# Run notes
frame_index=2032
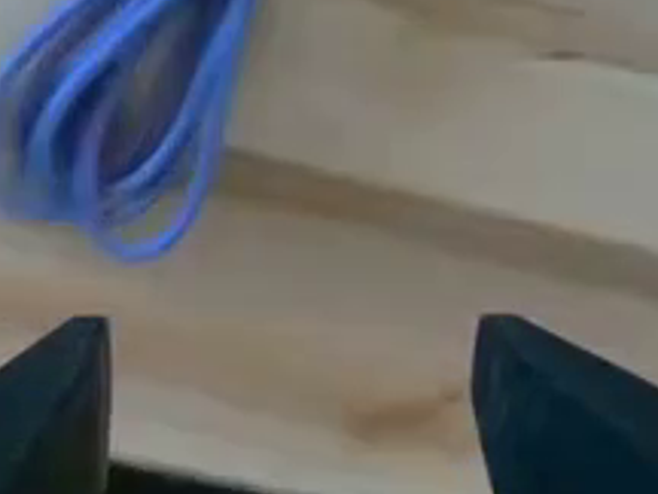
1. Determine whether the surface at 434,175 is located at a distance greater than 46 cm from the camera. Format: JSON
{"answer": false}
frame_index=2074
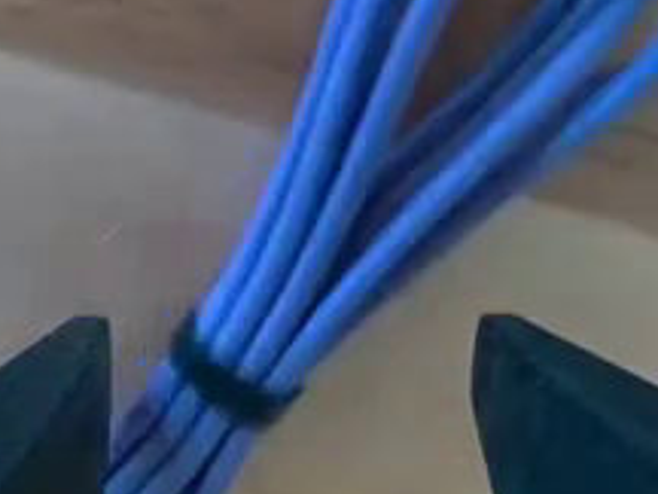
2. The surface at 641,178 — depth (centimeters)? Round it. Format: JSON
{"answer_cm": 12}
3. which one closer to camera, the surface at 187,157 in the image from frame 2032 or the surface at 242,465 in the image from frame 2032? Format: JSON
{"answer": "surface at 187,157 in the image from frame 2032"}
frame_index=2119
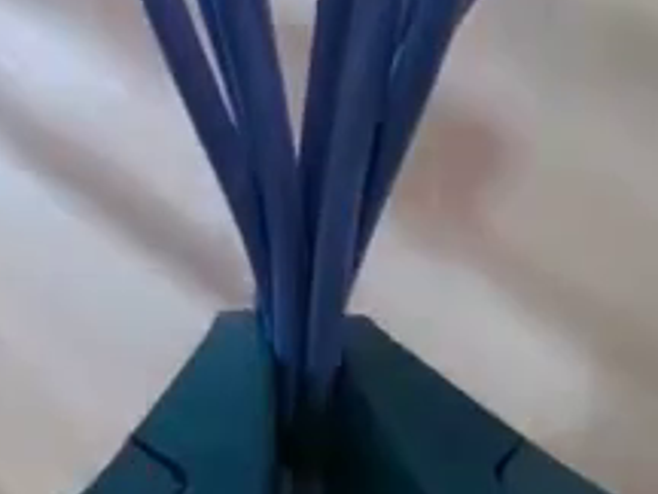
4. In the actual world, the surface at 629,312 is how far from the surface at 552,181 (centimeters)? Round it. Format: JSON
{"answer_cm": 4}
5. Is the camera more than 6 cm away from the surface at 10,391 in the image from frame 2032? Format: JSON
{"answer": true}
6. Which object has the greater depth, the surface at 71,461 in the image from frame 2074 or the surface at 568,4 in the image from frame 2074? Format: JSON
{"answer": "surface at 568,4 in the image from frame 2074"}
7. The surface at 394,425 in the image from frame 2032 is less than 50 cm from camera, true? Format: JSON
{"answer": true}
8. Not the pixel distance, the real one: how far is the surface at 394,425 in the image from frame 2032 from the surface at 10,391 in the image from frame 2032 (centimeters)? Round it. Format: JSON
{"answer_cm": 17}
